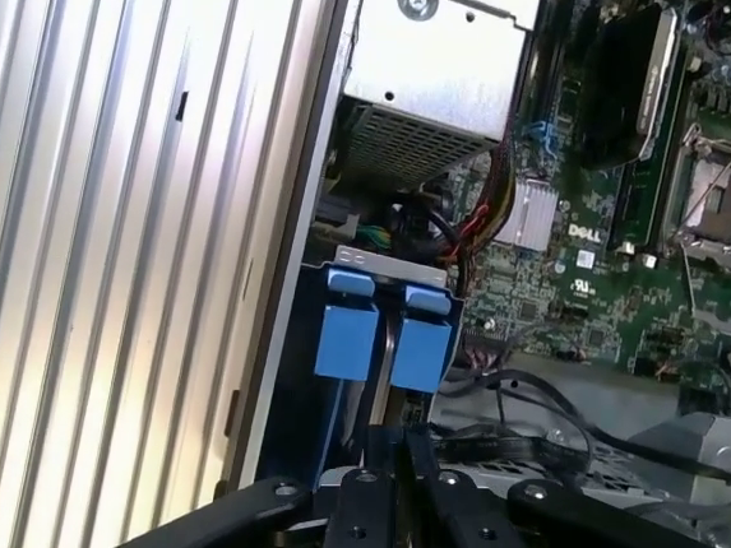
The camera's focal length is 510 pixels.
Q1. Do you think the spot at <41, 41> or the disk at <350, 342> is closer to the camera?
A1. the disk at <350, 342>

